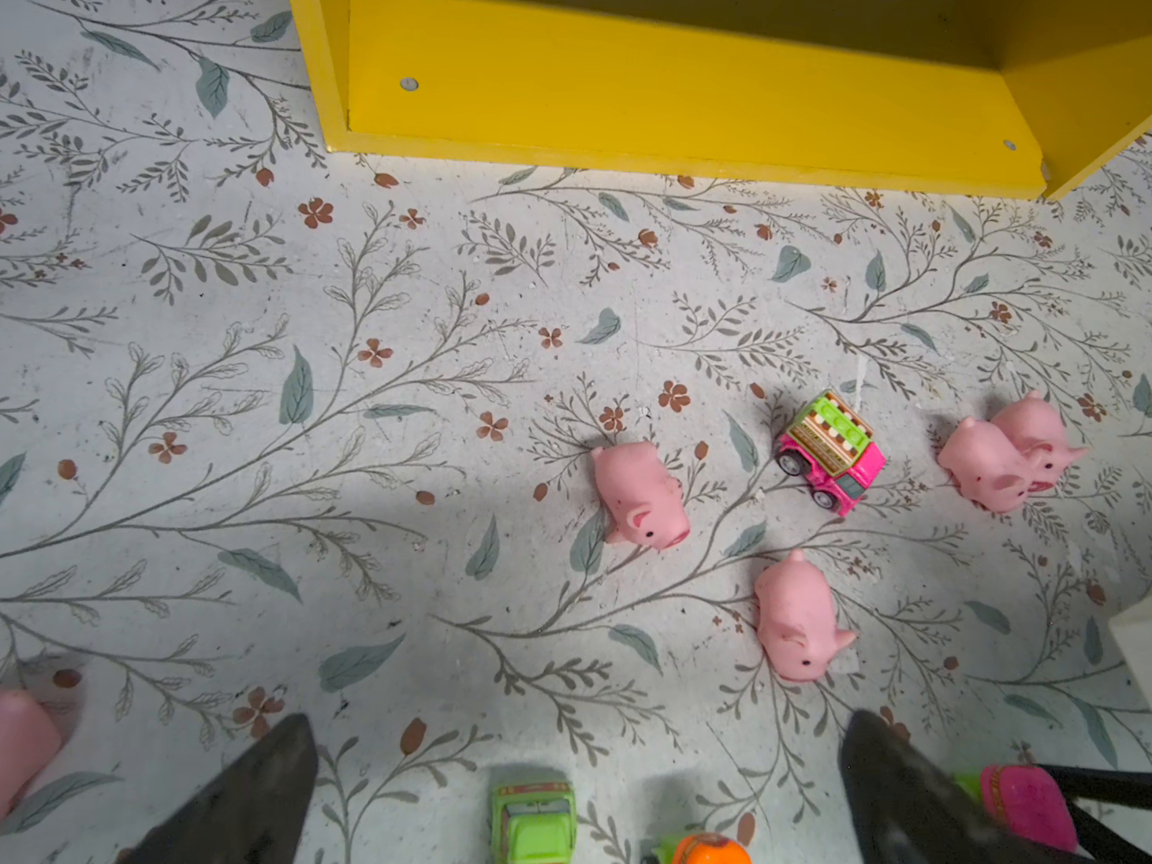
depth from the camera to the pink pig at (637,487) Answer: 21.7 cm
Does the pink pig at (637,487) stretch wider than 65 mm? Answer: no
